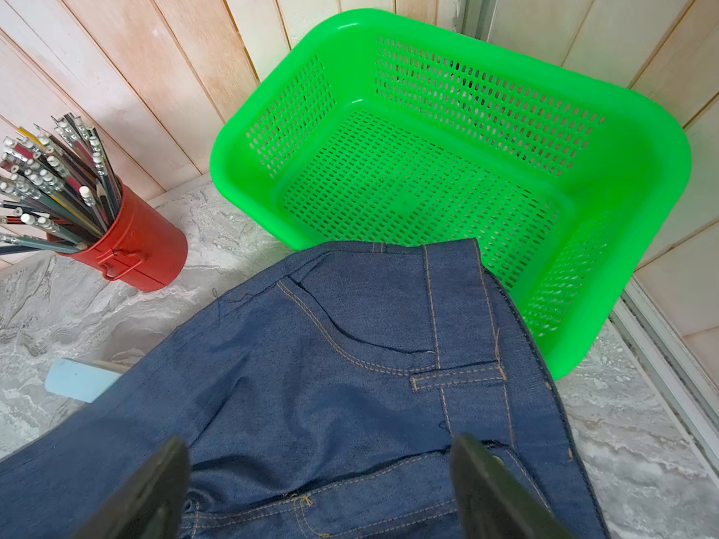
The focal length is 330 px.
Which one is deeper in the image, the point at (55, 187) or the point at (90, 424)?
point at (90, 424)
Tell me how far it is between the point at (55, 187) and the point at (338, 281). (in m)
0.247
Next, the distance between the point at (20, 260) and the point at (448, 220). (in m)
0.648
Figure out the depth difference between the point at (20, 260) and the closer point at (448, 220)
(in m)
0.079
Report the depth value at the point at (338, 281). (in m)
0.264
